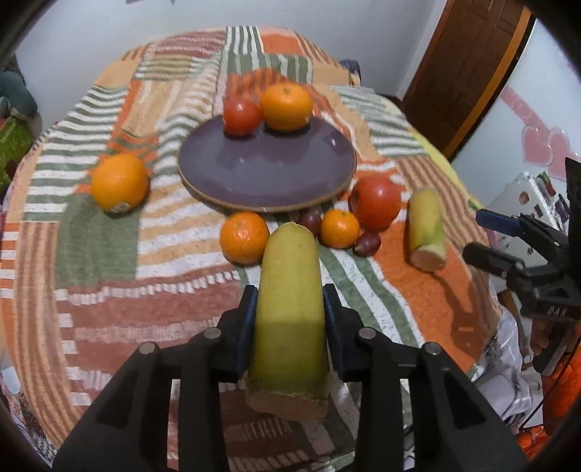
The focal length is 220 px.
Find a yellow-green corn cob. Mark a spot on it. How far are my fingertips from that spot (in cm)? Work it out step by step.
Where the fingertips would meet: at (291, 292), depth ≈ 13.1 cm
Yellow-green corn cob: at (290, 309), depth ≈ 9.5 cm
Forward = object depth − fingertip depth = 9.5 − 13.1 = -3.6 cm
Right of the fingertips ≈ 0.0 cm
Down from the fingertips ≈ -0.2 cm
Straight-line distance = √(forward² + right² + down²) = √((-3.6)² + 0.0² + (-0.2)²) = 3.6 cm
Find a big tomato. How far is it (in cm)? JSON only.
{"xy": [375, 201], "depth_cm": 18.6}
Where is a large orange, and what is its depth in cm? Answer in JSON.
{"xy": [120, 181], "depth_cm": 15.8}
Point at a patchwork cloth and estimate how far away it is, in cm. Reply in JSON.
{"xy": [109, 261], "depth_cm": 14.1}
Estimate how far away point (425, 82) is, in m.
1.414
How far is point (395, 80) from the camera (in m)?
1.596
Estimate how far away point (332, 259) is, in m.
0.175
